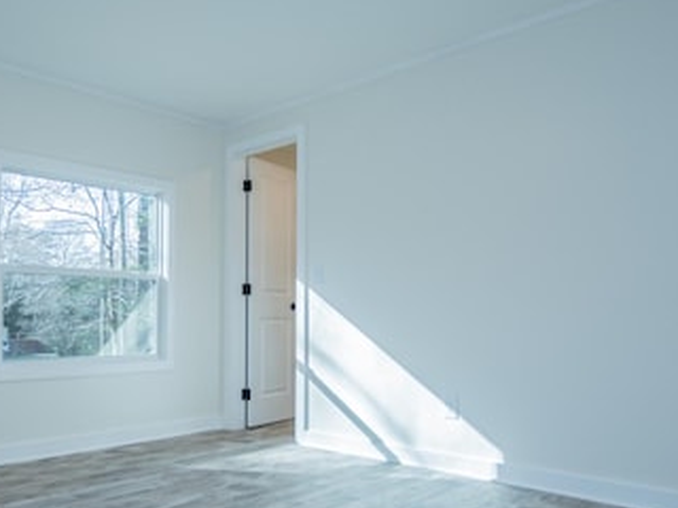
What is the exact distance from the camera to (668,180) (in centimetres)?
326

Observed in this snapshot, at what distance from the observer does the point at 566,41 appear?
360 centimetres

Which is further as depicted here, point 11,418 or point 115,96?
point 115,96

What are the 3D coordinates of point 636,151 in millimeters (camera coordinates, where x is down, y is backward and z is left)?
(-466, -3347, -1354)

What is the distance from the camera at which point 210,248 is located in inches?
193

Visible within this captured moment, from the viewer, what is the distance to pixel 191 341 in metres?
4.69

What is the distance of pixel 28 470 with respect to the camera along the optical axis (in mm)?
3241

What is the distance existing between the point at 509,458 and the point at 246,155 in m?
2.97

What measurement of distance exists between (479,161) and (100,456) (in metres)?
2.93

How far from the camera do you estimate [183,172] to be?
4719mm

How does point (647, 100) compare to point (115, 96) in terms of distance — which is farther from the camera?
point (115, 96)

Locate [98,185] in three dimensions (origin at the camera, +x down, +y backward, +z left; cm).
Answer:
(-49, -414, 170)

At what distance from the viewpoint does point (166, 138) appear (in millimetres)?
4622

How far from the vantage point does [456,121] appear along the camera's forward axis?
3.91 m

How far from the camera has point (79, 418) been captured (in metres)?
3.82

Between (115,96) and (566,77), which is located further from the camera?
(115,96)

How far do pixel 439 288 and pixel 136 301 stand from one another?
7.04 ft

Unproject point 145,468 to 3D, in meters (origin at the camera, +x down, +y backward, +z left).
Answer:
(1.28, -3.42, 1.15)

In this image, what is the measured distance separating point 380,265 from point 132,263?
1.78 m

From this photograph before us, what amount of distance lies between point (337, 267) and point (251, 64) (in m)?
1.45

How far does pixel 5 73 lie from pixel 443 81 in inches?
106
